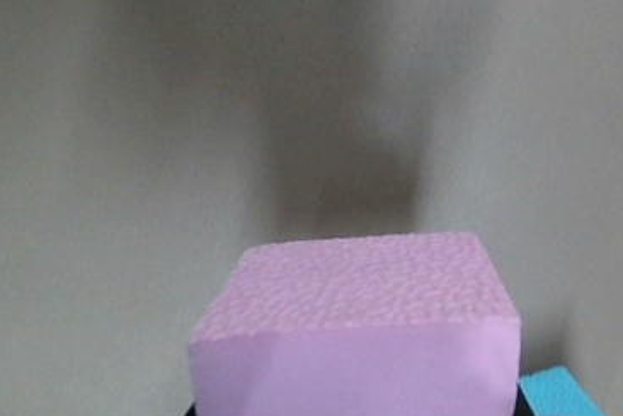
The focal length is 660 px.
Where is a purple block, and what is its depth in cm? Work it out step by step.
Pixel: (356, 362)
Edges: (194, 389), (514, 389)
Span in pixels = 514 - 194 = 320 px
Real span: about 5.7 cm
Depth = focal length * real span / span in pixels = 660 * 5.7 / 320 = 11.8 cm
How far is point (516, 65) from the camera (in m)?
0.264
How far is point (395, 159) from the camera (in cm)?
26.1
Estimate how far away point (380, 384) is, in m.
0.116
